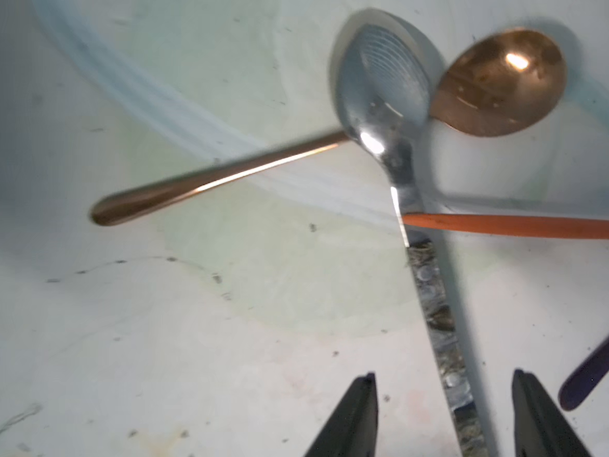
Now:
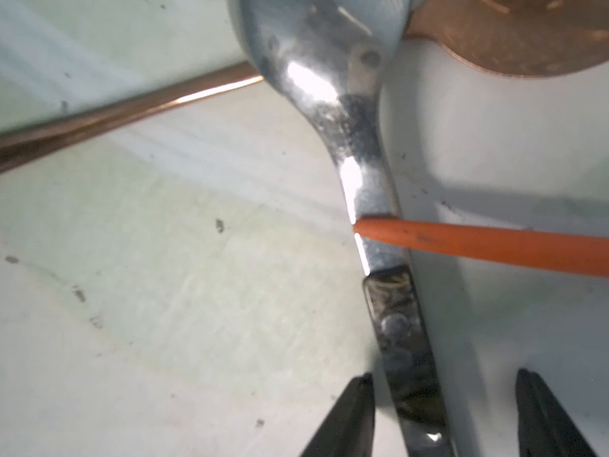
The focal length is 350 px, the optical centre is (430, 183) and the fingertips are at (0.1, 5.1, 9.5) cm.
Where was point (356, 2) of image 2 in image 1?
[396, 100]
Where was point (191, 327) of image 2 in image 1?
[291, 294]
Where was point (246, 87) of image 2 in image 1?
[333, 148]
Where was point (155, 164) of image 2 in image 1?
[273, 193]
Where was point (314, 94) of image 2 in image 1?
[376, 147]
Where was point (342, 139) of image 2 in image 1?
[394, 170]
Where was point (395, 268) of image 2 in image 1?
[423, 240]
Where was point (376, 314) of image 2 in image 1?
[415, 267]
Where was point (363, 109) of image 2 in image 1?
[405, 153]
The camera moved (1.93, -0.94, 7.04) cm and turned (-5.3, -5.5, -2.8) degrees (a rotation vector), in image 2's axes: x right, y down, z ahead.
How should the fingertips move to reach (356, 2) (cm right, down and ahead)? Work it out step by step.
In image 1: (396, 100)
Lens distortion: small
Without the rotation = (396, 100) rotated by (5.3, 5.5, 2.8) degrees = (434, 65)
Shift in x = 434 − 356 = 78 px
Pixels from centre = 434 − 430 = 4 px
Depth = (focal length × move right − pixels from centre × move ahead) / shift = (350 × 1.93 − 4 × 7.04) / 78 = (675.5 − 28.16) / 78 = 647.34 / 78 = 8.3 cm
Right of the camera ≈ -1.8 cm
Down from the camera ≈ -4.0 cm
Offset = (right, down, depth) − fingertips = (-1.8, -4.0, 8.3) − (0.1, 5.1, 9.5) = (-1.9, -9.1, -1.2) cm
Is that point where the fingertips would close? no
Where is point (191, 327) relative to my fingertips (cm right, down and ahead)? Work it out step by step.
In image 1: (291, 294)
Lens distortion: small
Without the rotation = (291, 294) rotated by (5.3, 5.5, 2.8) degrees = (327, 251)
Shift in x = 327 − 191 = 136 px
Pixels from centre = 327 − 430 = -103 px
Depth = (focal length × move right − pixels from centre × move ahead) / shift = (350 × 1.93 − (-103) × 7.04) / 136 = (675.5 − (-725.12)) / 136 = 1400.62 / 136 = 10.3 cm
Right of the camera ≈ -7.1 cm
Down from the camera ≈ 4.0 cm
Offset = (right, down, depth) − fingertips = (-7.1, 4.0, 10.3) − (0.1, 5.1, 9.5) = (-7.2, -1.1, 0.8) cm
Is that point where the fingertips would close? no
